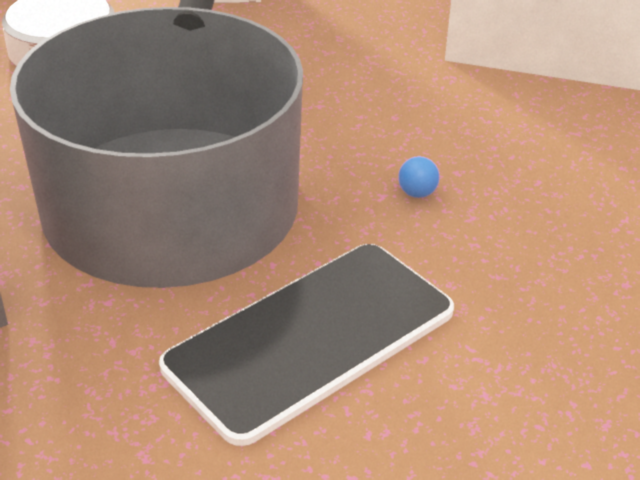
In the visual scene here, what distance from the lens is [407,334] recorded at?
56.3 centimetres

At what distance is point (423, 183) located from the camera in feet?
2.15

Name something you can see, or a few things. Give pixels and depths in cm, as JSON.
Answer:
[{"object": "ball", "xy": [418, 177], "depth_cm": 65.4}, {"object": "pot", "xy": [162, 108], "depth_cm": 71.1}]

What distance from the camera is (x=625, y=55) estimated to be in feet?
2.52

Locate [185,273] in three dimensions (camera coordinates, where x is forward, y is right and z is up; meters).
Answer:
(0.595, -0.078, -0.019)

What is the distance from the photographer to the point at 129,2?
0.88m

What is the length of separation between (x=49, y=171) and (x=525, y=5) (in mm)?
385

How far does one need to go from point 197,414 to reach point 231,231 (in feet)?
0.37

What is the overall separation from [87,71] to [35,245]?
0.12 metres

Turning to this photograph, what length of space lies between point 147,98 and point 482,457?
34.5cm

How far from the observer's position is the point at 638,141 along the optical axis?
2.387ft

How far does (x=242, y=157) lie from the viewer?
0.56 m

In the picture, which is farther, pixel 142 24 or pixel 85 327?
pixel 142 24

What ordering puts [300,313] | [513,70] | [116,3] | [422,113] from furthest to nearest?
[116,3], [513,70], [422,113], [300,313]

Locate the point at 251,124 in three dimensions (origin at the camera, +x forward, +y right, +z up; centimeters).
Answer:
(70.0, -4.7, 7.9)

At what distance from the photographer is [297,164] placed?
62.7 cm

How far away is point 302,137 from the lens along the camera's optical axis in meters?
0.72

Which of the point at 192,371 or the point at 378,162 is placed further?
the point at 378,162
